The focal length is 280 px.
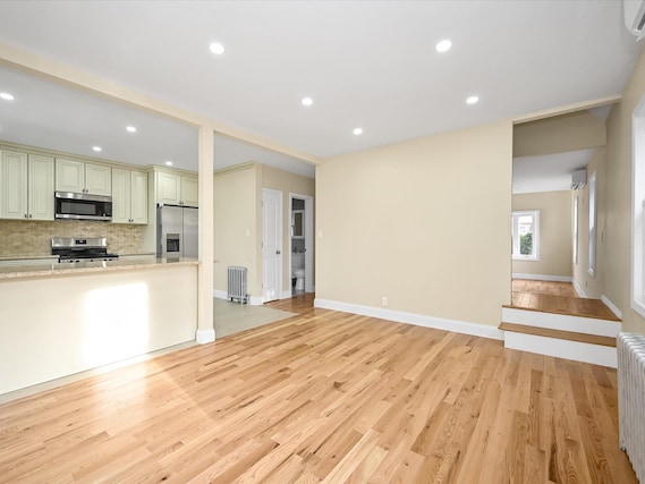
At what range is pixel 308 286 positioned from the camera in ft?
22.0

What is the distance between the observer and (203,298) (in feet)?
10.9

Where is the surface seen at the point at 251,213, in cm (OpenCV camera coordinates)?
(-137, -54, 528)

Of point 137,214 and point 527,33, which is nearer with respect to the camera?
point 527,33

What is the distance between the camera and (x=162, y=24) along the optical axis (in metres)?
1.86

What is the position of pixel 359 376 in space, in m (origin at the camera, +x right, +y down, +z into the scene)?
(0.33, 1.22, 2.58)

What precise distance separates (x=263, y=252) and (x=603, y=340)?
4787 mm

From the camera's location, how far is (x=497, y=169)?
11.9ft

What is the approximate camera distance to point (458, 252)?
12.8 ft

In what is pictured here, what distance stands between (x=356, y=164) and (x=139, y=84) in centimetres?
320

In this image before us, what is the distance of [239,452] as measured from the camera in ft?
5.29

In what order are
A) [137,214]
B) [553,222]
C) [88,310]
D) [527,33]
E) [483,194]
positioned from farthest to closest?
1. [553,222]
2. [137,214]
3. [483,194]
4. [88,310]
5. [527,33]

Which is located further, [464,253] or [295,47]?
[464,253]

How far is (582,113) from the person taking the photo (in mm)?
3836

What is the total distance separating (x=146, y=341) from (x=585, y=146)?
582cm

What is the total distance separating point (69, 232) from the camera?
4755 mm

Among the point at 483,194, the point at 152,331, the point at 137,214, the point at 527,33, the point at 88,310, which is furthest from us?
the point at 137,214

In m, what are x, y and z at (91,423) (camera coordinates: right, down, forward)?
(-1.56, 1.22, 1.81)

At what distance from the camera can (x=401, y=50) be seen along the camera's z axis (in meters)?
2.22

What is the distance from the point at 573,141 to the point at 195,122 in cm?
483

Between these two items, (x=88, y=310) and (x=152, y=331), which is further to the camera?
(x=152, y=331)

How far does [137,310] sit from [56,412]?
1.08 meters

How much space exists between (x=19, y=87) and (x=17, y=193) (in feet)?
7.64
